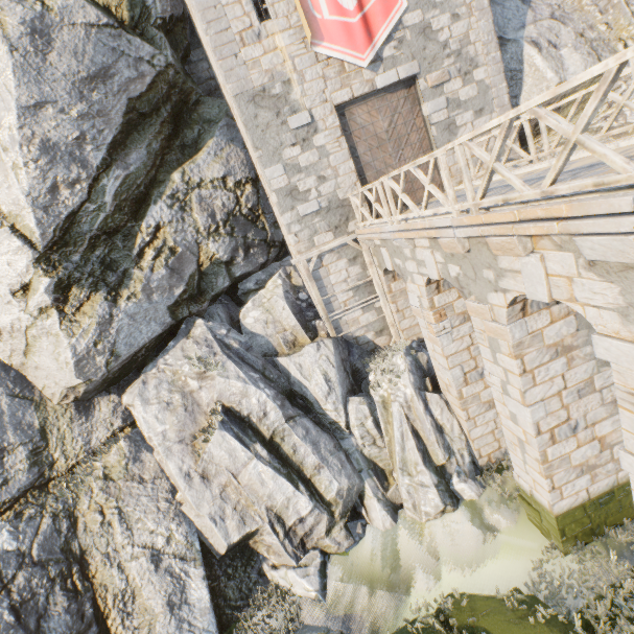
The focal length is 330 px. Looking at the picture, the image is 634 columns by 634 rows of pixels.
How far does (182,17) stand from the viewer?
39.1 ft

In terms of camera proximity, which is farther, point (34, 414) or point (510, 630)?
point (34, 414)

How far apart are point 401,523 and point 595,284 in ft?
30.0

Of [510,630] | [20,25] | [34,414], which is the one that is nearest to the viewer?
[510,630]

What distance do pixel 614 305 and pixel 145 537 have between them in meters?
12.6

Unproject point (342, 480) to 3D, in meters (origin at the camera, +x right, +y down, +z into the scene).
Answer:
(0.76, 5.07, 10.31)

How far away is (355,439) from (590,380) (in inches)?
265

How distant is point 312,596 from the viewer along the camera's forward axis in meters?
9.34

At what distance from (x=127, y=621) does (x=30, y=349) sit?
887 centimetres

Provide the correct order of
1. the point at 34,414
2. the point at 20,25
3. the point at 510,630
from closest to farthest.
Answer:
the point at 510,630 → the point at 20,25 → the point at 34,414

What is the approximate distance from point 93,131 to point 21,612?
13.6 m

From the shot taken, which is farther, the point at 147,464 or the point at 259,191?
the point at 259,191

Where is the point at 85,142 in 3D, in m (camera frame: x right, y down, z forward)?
(-7.04, -5.28, 10.01)

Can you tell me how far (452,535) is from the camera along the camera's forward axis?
30.8ft

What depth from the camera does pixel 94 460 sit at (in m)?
10.8

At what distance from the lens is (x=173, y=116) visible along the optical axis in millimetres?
12029

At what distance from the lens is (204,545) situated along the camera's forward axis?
34.7 feet

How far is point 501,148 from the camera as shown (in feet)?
14.6

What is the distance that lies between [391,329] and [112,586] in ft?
38.9

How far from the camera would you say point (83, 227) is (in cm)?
1020

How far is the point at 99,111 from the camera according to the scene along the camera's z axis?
33.5 feet

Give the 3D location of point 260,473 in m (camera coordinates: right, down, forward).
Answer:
(-1.72, 4.75, 10.06)

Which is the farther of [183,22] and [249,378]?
[183,22]
